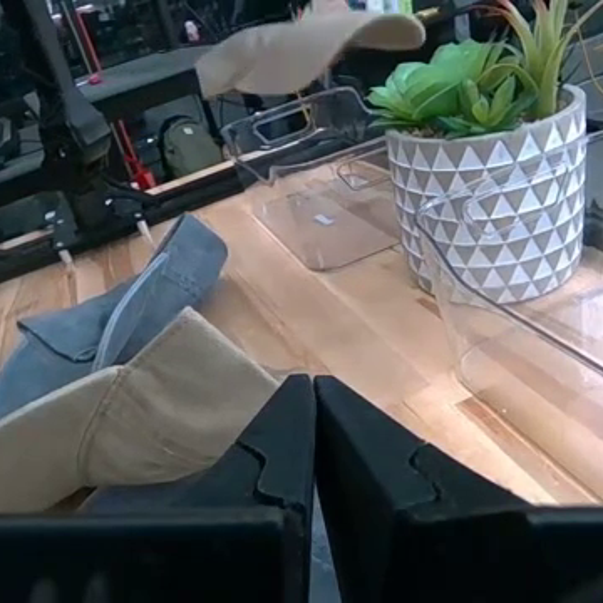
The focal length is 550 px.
If this image were projected onto a thin screen and watched from behind the screen, would the plant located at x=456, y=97 appear to the left or right of the beige cap located at x=136, y=426? Answer: left
Scanning sideways across the image, starting from which edge, left or right, would the beige cap located at x=136, y=426 turn up sooner? Answer: left
If a banner gradually covered the image from the top down, which of the plant or the beige cap located at x=136, y=426 would be hidden first? Answer: the plant
Suppose the image is rotated 180 degrees. Which of the beige cap located at x=136, y=426 or the plant would end up nearer the top edge? Answer: the beige cap
Taking min over x of the image's centre point and the plant, which would be picked, the centre or the object? Answer: the centre
